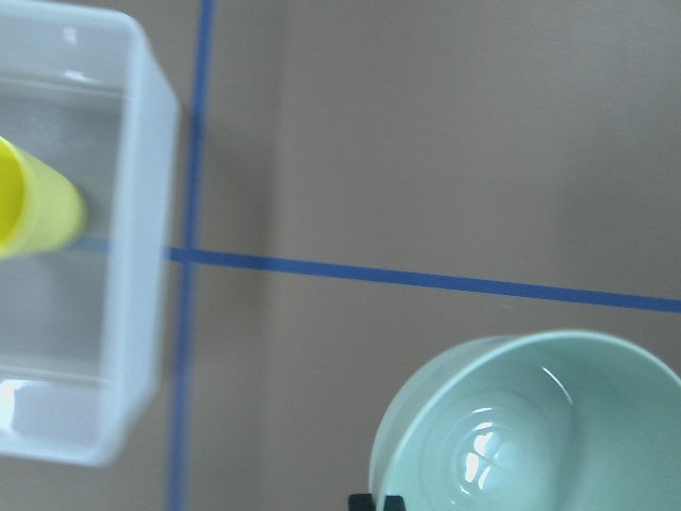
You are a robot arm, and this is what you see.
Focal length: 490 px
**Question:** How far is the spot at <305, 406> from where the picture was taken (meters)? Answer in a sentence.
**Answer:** The distance between the lens and the spot at <305, 406> is 0.373m.

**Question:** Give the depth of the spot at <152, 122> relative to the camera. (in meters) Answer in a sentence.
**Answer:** In camera coordinates, the spot at <152, 122> has a depth of 0.329m.

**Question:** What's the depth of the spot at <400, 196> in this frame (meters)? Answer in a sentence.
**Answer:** The distance from the camera to the spot at <400, 196> is 0.380m.

